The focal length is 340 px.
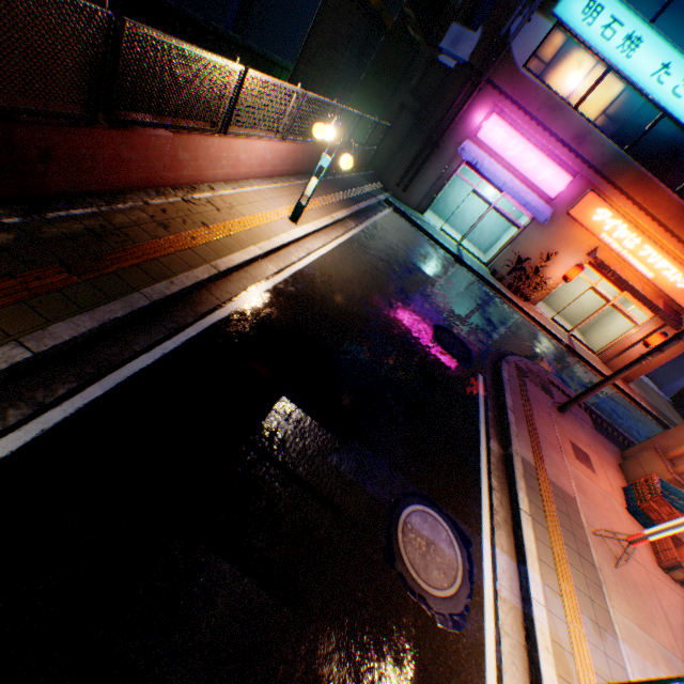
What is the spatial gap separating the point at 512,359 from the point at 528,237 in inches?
361

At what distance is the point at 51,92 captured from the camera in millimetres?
16016

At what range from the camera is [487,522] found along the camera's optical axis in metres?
5.32

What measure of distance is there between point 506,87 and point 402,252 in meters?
8.89

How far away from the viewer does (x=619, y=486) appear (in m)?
8.46

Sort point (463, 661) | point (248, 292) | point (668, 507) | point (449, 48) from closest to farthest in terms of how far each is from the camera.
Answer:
point (463, 661), point (248, 292), point (668, 507), point (449, 48)

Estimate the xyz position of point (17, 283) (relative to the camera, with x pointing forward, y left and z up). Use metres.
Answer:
(3.50, 3.32, 0.60)

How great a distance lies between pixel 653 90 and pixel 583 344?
11.0 metres

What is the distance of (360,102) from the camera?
39.7 metres

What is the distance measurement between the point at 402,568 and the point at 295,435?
1984 mm

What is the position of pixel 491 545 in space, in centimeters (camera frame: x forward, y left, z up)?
(502, -219, -299)

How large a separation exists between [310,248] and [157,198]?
3452 mm

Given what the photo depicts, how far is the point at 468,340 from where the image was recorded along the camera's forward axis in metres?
10.1

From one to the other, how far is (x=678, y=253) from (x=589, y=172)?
528cm

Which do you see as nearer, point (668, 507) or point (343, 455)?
point (343, 455)

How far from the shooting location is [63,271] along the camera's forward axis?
3.89 m

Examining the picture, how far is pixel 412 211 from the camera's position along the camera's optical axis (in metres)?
17.2

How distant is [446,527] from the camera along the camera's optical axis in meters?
4.78

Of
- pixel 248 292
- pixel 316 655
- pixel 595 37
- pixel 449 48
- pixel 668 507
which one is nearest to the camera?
pixel 316 655

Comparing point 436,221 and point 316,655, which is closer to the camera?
point 316,655

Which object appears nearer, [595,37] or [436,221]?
[595,37]

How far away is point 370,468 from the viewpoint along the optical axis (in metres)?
4.73

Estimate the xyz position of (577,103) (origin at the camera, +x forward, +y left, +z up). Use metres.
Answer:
(13.80, -9.51, 9.64)
